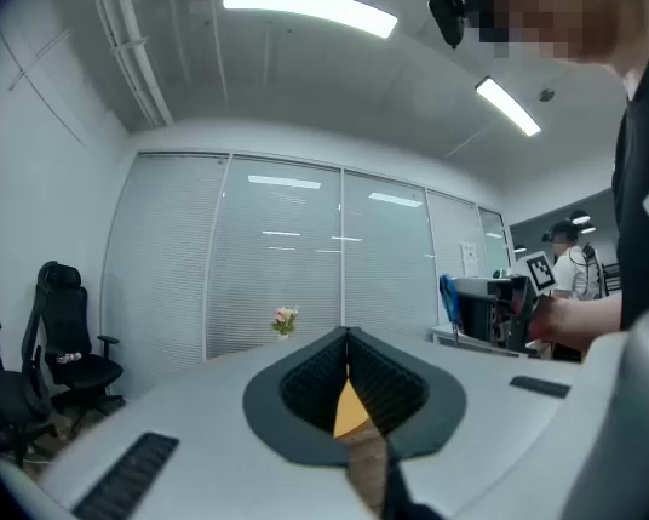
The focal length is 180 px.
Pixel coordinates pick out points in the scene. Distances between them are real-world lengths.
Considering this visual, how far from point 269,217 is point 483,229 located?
300.9 centimetres

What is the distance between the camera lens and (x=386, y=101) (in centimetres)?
185.0

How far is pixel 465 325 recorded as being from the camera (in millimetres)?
232

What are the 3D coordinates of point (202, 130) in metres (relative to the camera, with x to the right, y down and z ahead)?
(-1.305, -1.305, 1.451)

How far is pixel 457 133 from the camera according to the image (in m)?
2.097

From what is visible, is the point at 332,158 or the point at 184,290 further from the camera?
the point at 332,158

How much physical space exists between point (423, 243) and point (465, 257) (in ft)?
2.484

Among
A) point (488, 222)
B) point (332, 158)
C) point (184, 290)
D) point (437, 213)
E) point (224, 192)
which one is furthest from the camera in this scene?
point (488, 222)

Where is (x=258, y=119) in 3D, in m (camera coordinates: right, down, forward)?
(-0.752, -1.504, 1.607)

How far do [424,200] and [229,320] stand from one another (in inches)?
93.33

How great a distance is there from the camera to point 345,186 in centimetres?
173.0

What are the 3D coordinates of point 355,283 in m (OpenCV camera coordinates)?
(0.272, 0.207, 1.609)

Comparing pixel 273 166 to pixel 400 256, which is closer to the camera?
pixel 273 166

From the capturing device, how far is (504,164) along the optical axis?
2364mm

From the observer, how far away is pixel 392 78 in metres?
1.537

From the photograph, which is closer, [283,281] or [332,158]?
[283,281]

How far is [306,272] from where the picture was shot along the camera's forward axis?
5.049 ft

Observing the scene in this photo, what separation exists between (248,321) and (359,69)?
294.9cm

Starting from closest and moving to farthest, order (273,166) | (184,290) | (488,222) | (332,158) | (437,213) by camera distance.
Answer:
(184,290)
(273,166)
(332,158)
(437,213)
(488,222)

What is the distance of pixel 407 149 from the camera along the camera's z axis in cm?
202.2

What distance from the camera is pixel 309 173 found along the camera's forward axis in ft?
5.471

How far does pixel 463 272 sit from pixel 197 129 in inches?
136.80

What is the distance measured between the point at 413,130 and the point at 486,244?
205.0cm
